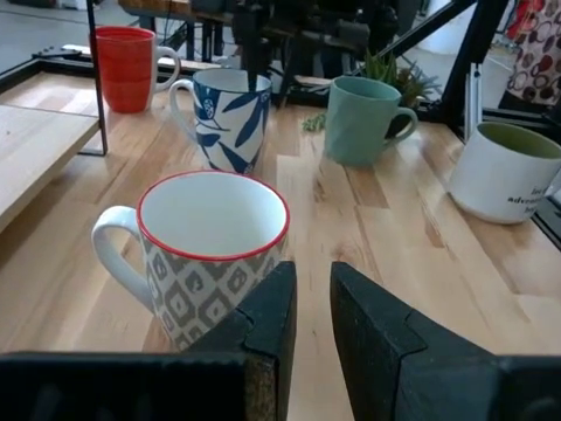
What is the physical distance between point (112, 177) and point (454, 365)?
424mm

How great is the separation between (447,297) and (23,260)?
352 millimetres

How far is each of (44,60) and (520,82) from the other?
2954 millimetres

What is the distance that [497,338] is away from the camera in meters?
0.296

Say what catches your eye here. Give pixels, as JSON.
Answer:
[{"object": "grey-diamond mug", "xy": [213, 253]}]

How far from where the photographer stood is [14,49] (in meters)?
3.091

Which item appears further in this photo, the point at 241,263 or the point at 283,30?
the point at 283,30

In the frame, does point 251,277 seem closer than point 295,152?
Yes

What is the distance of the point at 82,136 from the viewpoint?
39.1 cm

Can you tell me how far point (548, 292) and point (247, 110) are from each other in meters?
0.340

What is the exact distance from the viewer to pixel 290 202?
418mm

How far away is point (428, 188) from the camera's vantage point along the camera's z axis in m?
0.485

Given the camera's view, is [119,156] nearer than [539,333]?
No

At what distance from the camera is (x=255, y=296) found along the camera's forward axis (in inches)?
3.20

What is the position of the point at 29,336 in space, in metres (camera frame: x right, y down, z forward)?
(-0.165, 0.083, 0.247)

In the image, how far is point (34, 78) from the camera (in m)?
0.614

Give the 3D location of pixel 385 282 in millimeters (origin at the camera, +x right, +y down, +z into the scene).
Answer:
(92, 64, 333)

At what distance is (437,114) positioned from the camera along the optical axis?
688 millimetres
